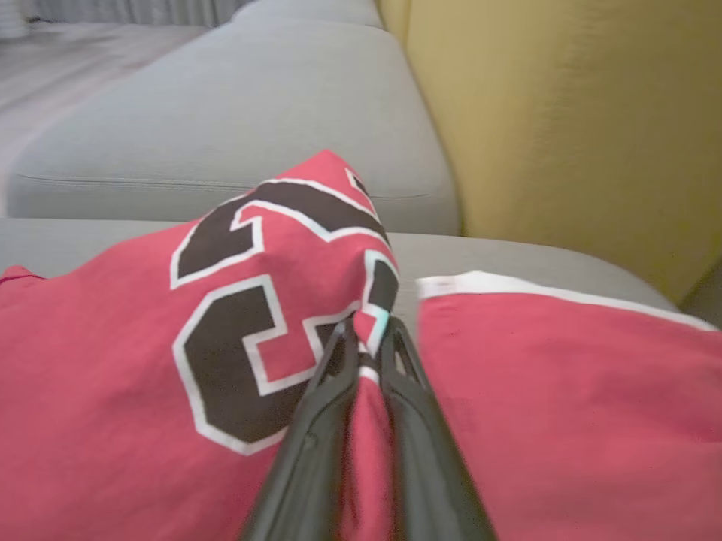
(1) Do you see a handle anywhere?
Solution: Nope.
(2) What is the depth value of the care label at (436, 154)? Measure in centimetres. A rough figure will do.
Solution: Care label not visible.
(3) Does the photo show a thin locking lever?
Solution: Nope.
(4) Going by depth from the camera, is the spot at (711, 352) the nearer one relative to the garment at (108, 391)?
Solution: Nope.
